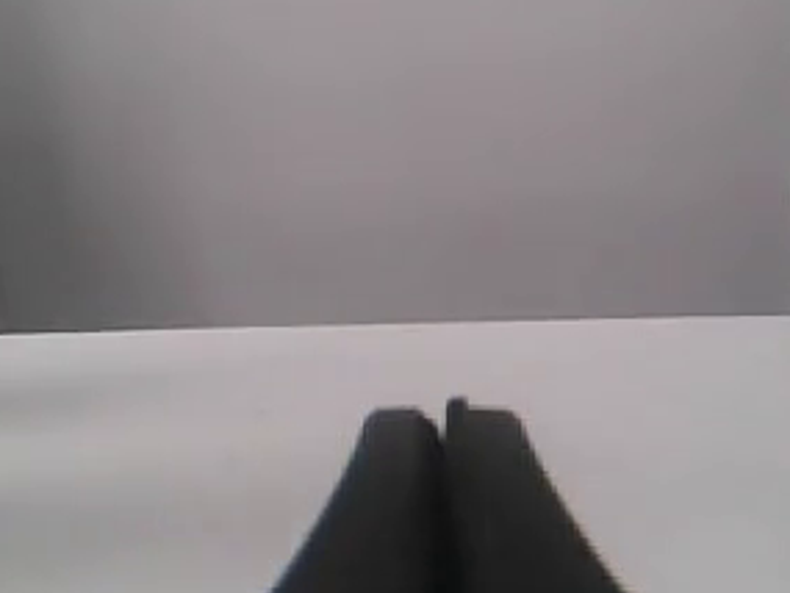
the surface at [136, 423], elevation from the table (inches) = 0
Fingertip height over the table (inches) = 9
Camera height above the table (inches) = 12
